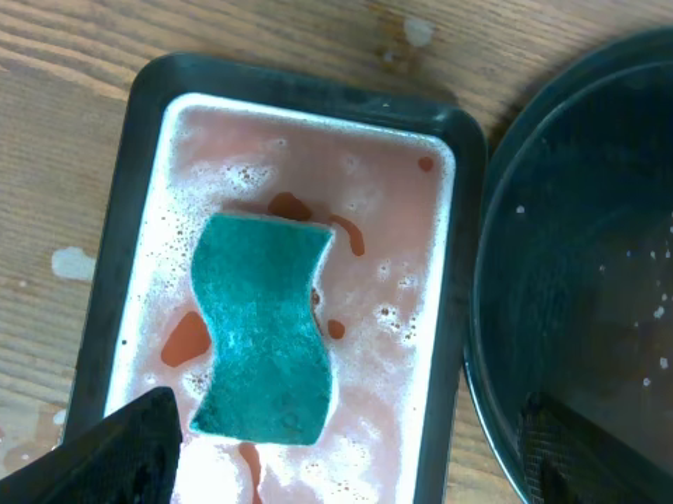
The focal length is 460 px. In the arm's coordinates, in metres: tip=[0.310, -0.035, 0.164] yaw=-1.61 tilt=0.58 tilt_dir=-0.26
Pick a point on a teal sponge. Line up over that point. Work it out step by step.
Teal sponge: at (261, 329)
Where the gripper would land: (309, 346)
Error right in the picture ≈ -0.024 m
Error up in the picture ≈ 0.008 m
Picture right, in the arm's axes = (cos(yaw), sin(yaw)) = (cos(-1.61), sin(-1.61)) = (-0.039, -0.999)
Picture up, in the arm's axes = (-sin(yaw), cos(yaw)) = (0.999, -0.039)
Move = error right · picture right + error up · picture up = -0.024 · (-0.039, -0.999) + 0.008 · (0.999, -0.039) = (0.009, 0.024) m
Goal = tip + move = (0.310, -0.035) + (0.009, 0.024) = (0.319, -0.011) m
Distance to move = √(0.009² + 0.024²) = 0.026 m
Lined up before the move (within 0.02 m)? 0.026 ≥ 0.02, so no
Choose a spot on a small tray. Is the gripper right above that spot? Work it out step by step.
Small tray: at (139, 207)
Where the gripper would land: (309, 346)
Error right in the picture ≈ -0.093 m
Error up in the picture ≈ 0.073 m
Picture right, in the arm's axes = (cos(yaw), sin(yaw)) = (cos(-1.61), sin(-1.61)) = (-0.039, -0.999)
Picture up, in the arm's axes = (-sin(yaw), cos(yaw)) = (0.999, -0.039)
Move = error right · picture right + error up · picture up = -0.093 · (-0.039, -0.999) + 0.073 · (0.999, -0.039) = (0.077, 0.090) m
Goal = tip + move = (0.310, -0.035) + (0.077, 0.090) = (0.387, 0.055) m
Distance to move = √(0.077² + 0.090²) = 0.118 m
Lined up (within 0.02 m)? 0.118 ≥ 0.02, so no
